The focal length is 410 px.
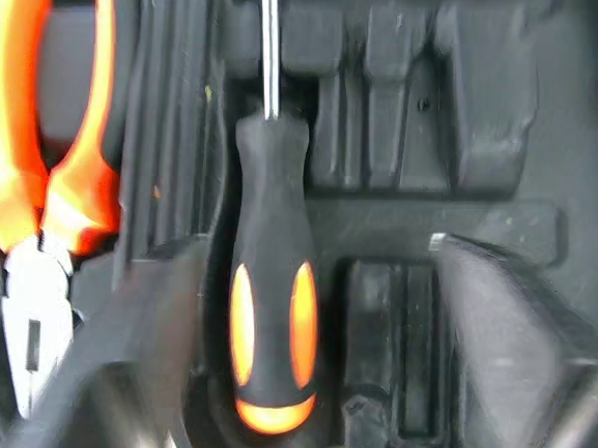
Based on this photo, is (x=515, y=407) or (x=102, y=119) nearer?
(x=515, y=407)

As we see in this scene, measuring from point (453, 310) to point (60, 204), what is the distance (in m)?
0.114

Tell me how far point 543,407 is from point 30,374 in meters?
0.120

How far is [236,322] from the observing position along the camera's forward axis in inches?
3.84

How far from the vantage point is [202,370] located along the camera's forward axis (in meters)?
0.114

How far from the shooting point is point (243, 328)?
0.096 meters

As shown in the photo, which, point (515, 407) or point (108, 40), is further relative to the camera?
point (108, 40)

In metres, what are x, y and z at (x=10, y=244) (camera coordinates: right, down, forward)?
(-0.081, 0.006, 0.112)

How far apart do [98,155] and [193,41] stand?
0.040m

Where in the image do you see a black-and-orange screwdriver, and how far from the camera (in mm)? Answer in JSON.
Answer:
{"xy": [271, 330], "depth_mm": 96}

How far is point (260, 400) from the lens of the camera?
95 mm

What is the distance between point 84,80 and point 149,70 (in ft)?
0.095

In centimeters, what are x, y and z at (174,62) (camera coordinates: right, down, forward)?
(-3.3, -4.3, 10.8)

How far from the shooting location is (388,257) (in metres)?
0.112

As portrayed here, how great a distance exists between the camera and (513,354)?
8.7 cm

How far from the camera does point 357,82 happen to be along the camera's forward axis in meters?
0.112

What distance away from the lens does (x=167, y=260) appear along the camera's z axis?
11.4cm
